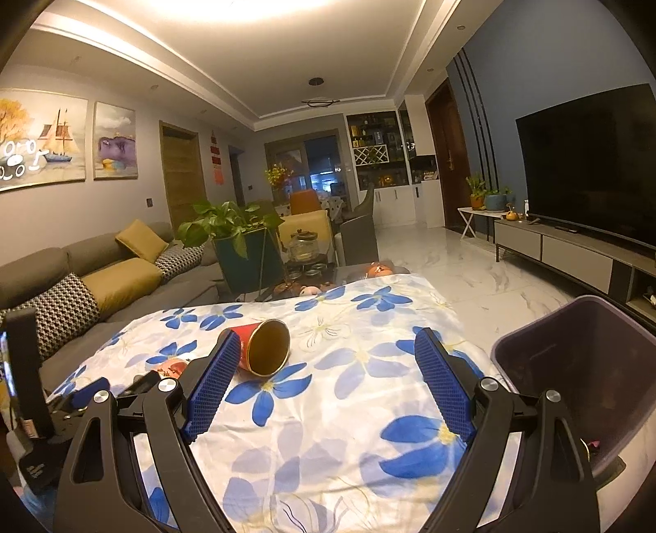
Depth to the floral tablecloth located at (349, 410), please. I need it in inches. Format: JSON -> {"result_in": 7.6}
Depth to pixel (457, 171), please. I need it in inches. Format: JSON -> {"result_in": 123.6}
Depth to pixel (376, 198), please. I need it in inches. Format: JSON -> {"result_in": 182.2}
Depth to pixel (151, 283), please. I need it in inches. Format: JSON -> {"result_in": 55.7}
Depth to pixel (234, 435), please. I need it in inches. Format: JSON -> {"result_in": 7.0}
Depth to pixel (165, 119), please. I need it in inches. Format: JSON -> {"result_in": 85.4}
